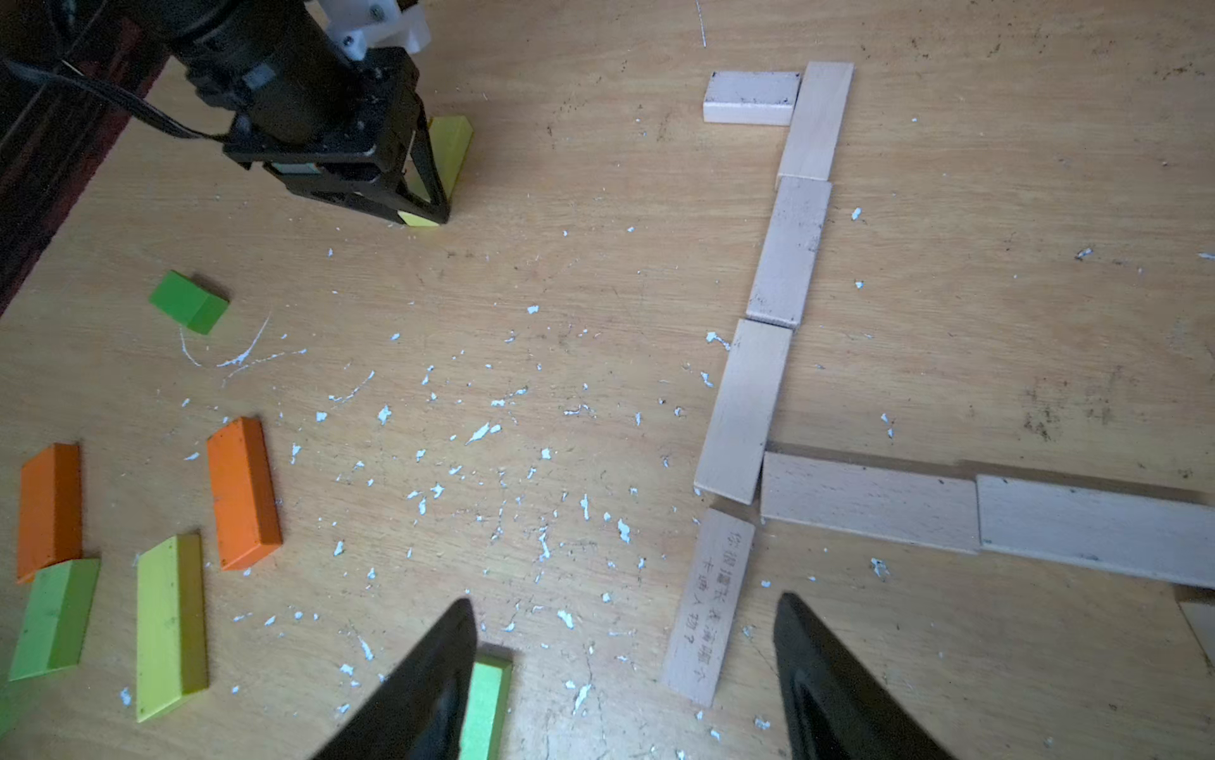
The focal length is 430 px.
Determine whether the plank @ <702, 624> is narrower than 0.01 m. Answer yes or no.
no
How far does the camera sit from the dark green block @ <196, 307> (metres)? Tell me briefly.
From the viewpoint of this photo, the dark green block @ <196, 307> is 0.331 m away.
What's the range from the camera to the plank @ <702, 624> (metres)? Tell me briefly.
The z-distance from the camera to the plank @ <702, 624> is 0.194 m.
